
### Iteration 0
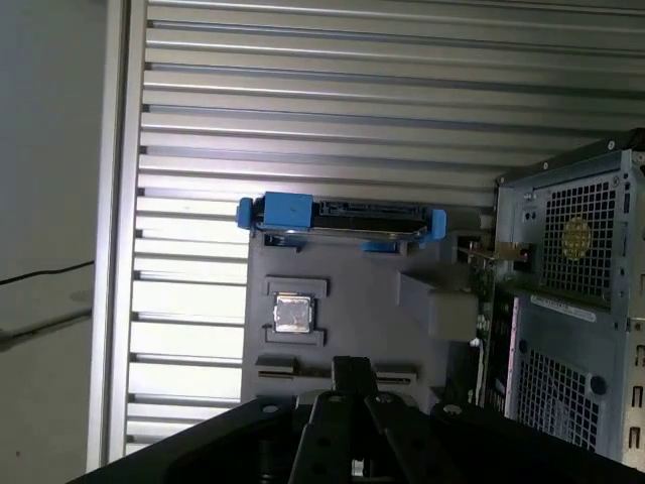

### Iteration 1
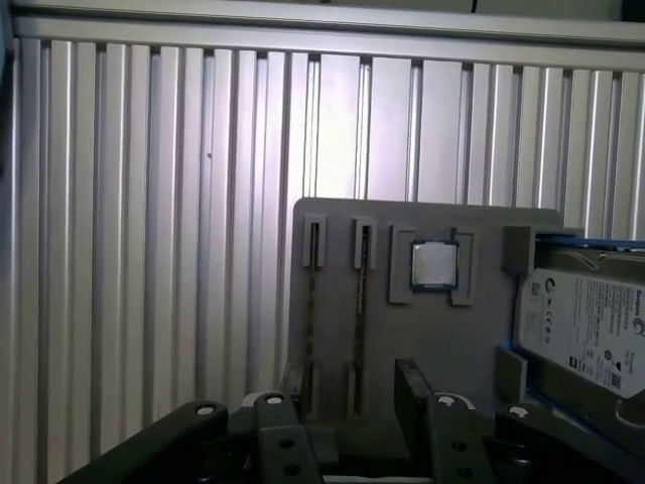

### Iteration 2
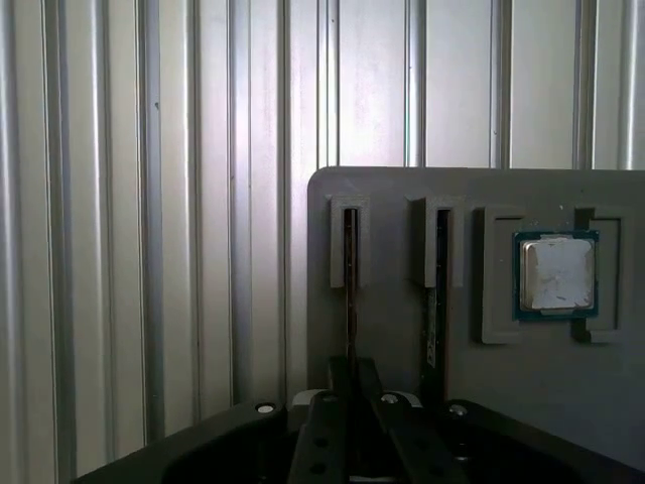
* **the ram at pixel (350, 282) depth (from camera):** 16 cm
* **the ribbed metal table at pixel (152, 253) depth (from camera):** 18 cm
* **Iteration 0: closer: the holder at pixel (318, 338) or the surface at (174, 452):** the surface at (174, 452)
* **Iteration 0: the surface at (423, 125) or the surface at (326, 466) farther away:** the surface at (423, 125)
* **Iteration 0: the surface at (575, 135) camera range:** 38 cm
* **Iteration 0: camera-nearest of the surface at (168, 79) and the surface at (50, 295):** the surface at (168, 79)
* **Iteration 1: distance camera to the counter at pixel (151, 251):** 30 cm
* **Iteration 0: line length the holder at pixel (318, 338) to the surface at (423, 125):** 22 cm
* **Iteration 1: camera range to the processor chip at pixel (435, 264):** 29 cm
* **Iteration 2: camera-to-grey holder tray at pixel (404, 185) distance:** 17 cm
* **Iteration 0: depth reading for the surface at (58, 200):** 116 cm
